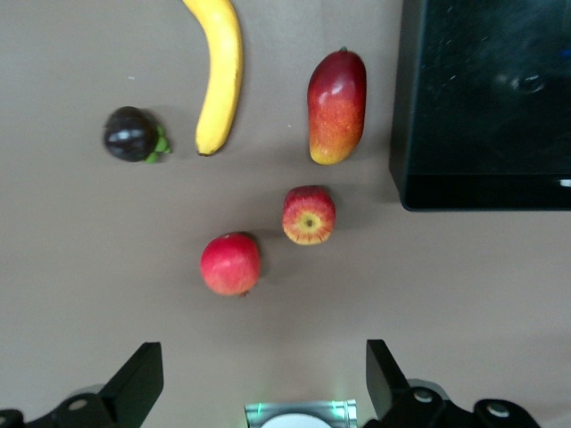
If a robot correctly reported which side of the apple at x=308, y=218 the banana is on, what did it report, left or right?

left

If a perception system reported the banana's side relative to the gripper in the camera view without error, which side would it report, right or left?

left

